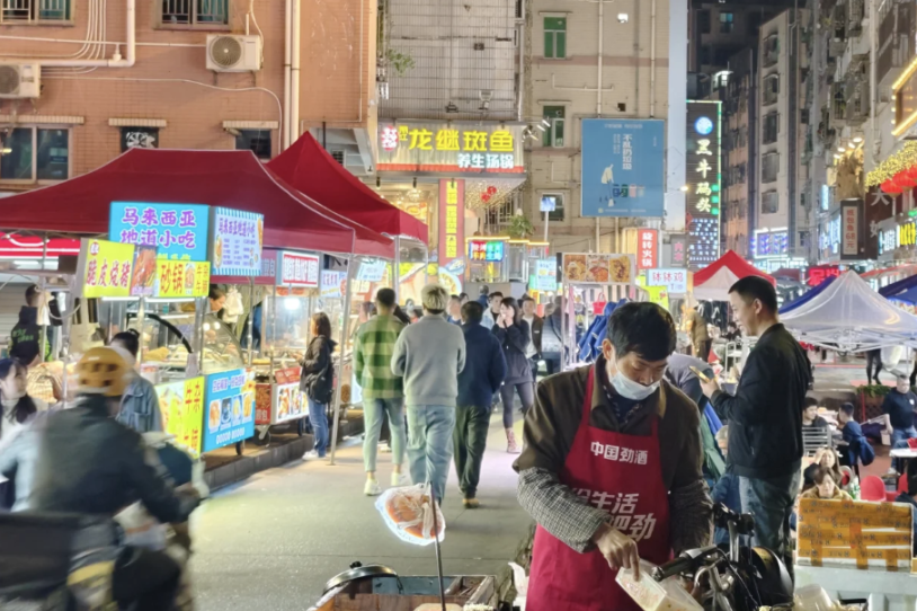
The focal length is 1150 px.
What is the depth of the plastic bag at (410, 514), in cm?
509.8
